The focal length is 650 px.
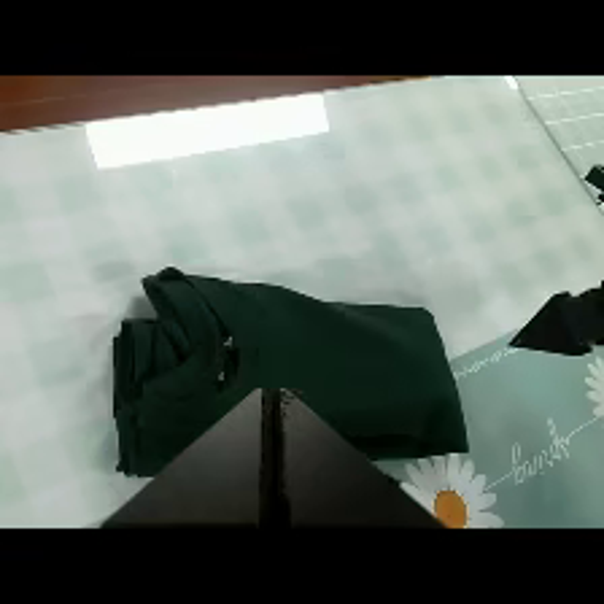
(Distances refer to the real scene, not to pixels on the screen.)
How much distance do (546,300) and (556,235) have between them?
114 mm

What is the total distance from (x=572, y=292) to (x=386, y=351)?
0.363 metres

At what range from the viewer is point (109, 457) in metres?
0.532

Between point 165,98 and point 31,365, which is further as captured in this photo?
point 165,98

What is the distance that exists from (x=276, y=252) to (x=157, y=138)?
174 millimetres

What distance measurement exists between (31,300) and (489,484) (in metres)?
0.480

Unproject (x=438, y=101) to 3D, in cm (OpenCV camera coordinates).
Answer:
(21.7, -29.3, 89.8)

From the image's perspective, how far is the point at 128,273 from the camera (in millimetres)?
607

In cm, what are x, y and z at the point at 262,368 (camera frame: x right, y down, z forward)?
(-1.6, 4.8, 55.8)

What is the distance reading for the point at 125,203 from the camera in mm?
637

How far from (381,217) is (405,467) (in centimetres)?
29.4

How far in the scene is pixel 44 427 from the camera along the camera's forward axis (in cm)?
52.2

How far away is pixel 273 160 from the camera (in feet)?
2.412

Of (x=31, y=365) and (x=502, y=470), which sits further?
(x=502, y=470)

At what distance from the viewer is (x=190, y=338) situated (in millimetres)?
537

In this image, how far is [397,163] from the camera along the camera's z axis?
812 millimetres

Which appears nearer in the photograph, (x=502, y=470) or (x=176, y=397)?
(x=176, y=397)

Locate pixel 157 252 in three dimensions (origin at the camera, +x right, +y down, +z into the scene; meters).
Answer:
(-0.120, -0.059, 0.628)

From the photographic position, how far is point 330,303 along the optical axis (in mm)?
640

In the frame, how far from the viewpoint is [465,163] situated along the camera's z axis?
0.863 metres

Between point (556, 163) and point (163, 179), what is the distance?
59.6 cm
